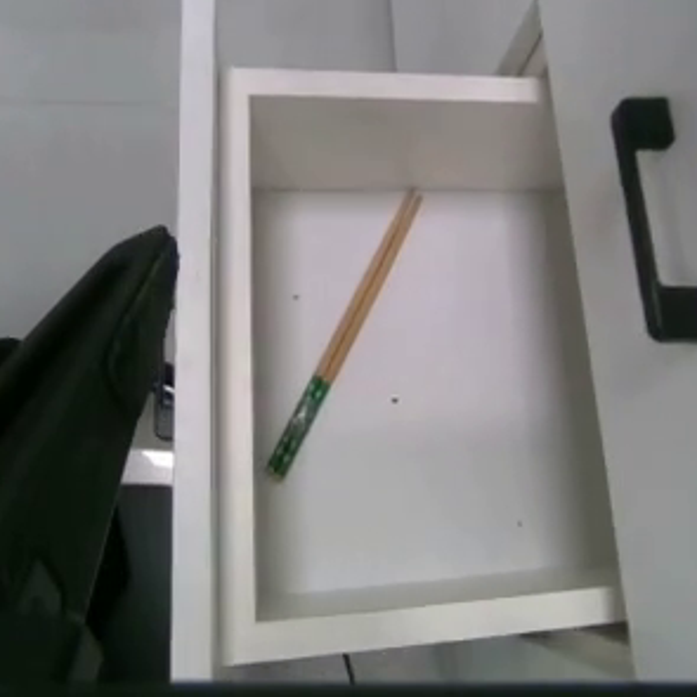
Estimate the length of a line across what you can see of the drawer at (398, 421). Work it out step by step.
Real size ≈ 32.1 cm
Endpoints: (398, 76), (398, 646)
Size in pixels = 646 - 76 = 570 px
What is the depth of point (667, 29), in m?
0.319
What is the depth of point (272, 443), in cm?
53.3
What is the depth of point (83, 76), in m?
1.019
